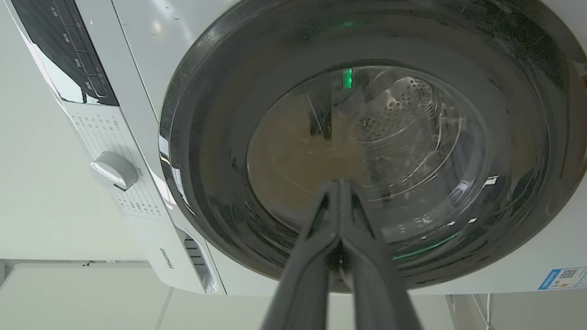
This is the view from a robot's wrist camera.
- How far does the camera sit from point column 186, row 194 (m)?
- Approx. 0.442 metres
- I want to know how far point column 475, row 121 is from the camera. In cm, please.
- Approx. 34.2 centimetres
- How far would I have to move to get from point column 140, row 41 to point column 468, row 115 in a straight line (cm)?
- Approx. 36.8 centimetres
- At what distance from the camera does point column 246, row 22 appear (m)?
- Approx. 0.306 metres
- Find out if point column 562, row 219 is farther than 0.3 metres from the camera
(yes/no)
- Yes
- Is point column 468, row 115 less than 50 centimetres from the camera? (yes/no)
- Yes
